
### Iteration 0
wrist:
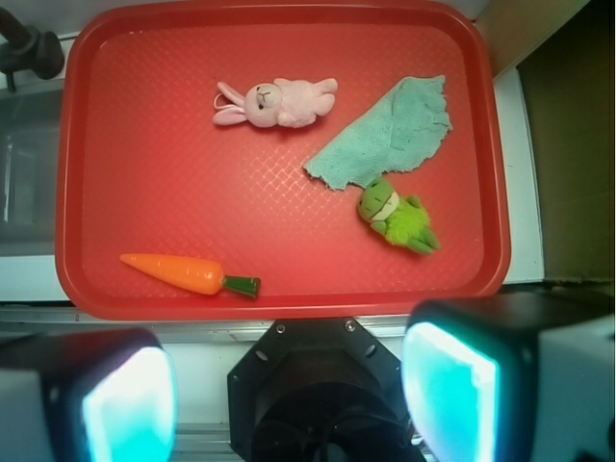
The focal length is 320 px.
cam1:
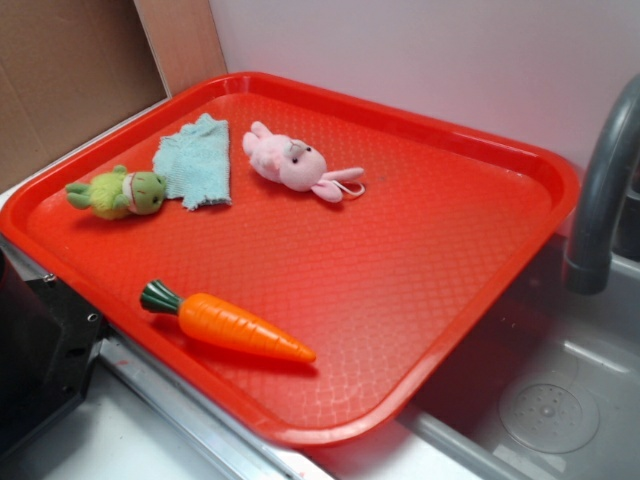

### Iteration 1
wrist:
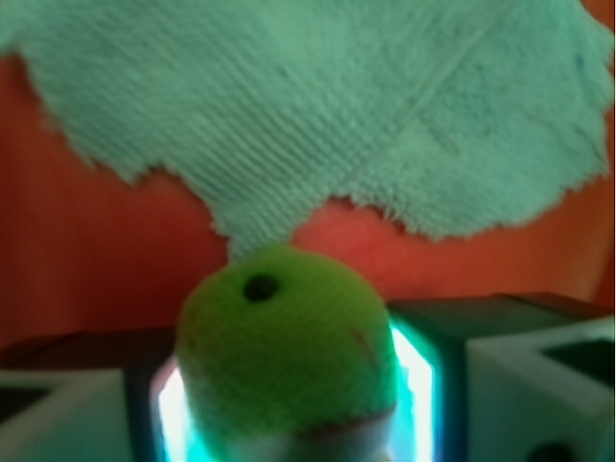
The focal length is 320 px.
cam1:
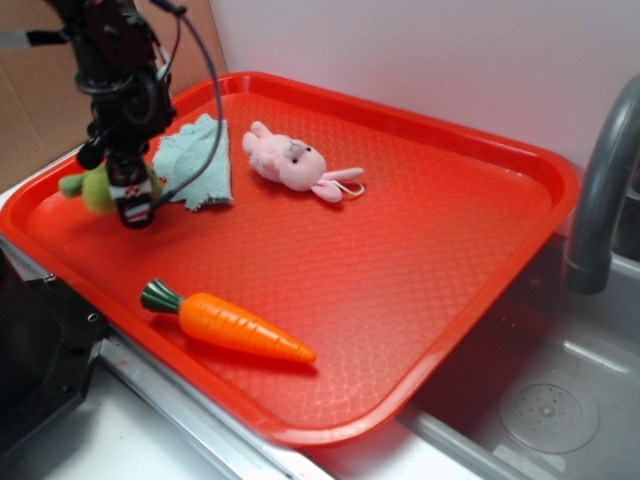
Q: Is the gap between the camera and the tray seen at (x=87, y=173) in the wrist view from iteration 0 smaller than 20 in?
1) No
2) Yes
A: 2)
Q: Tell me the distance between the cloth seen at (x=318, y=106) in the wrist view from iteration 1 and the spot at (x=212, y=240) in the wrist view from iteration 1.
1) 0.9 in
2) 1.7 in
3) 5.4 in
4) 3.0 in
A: 2)
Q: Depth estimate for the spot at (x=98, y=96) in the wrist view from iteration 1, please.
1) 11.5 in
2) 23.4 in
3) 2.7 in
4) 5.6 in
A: 3)
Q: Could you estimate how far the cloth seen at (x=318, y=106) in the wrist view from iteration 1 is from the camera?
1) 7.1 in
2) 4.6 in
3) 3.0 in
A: 3)
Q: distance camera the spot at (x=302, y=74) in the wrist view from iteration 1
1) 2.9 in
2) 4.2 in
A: 1)
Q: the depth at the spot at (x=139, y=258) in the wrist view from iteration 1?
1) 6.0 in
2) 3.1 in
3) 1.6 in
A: 2)
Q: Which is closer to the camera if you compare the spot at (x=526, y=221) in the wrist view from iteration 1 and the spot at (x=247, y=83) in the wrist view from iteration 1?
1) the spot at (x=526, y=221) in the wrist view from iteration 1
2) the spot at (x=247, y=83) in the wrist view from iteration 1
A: 2)
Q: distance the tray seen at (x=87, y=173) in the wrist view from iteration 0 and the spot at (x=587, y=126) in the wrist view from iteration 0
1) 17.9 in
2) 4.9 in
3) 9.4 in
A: 1)
